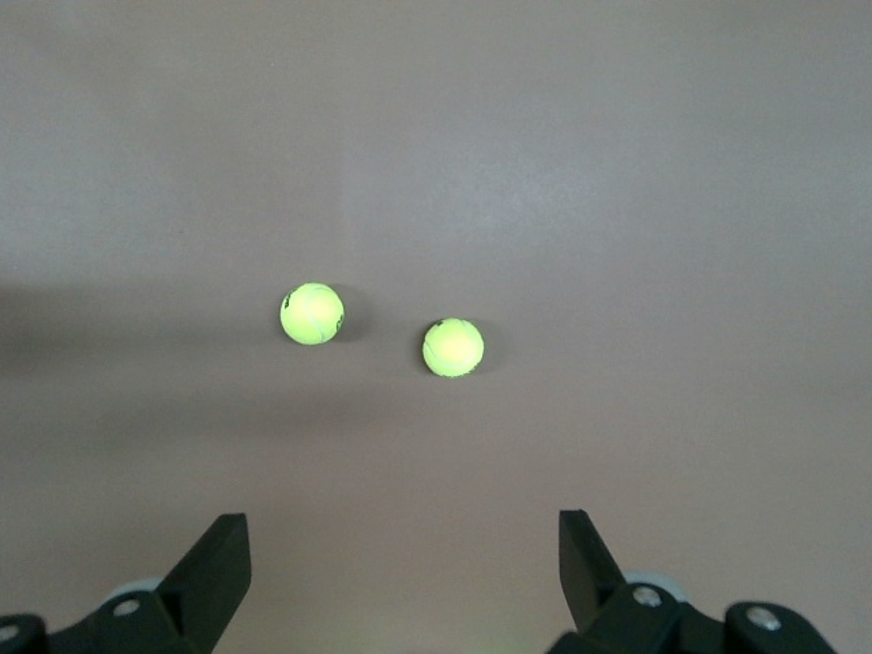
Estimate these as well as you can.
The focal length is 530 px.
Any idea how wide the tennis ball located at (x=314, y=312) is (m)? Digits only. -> 0.066
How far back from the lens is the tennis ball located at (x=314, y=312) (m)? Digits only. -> 0.548
